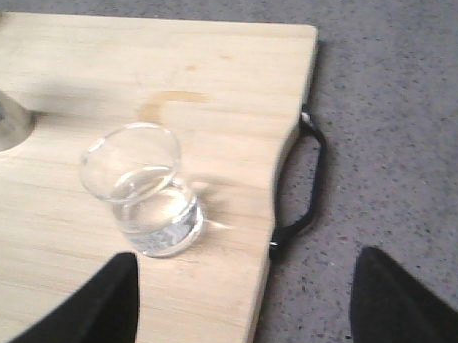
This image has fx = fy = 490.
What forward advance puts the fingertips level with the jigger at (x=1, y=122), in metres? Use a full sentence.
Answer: The forward offset of the jigger at (x=1, y=122) from the gripper's fingertips along the gripper's axis is 0.223 metres.
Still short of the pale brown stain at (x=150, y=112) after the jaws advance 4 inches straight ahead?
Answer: Yes
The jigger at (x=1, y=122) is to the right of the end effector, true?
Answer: No
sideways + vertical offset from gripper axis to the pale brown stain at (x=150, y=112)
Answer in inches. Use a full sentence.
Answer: Aligning the claw with the pale brown stain at (x=150, y=112) in the end effector's frame takes 2.7 inches to the left and 0.9 inches down.
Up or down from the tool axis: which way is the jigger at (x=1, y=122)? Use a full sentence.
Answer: For pointing at the jigger at (x=1, y=122), the required vertical shift in the gripper frame is down.
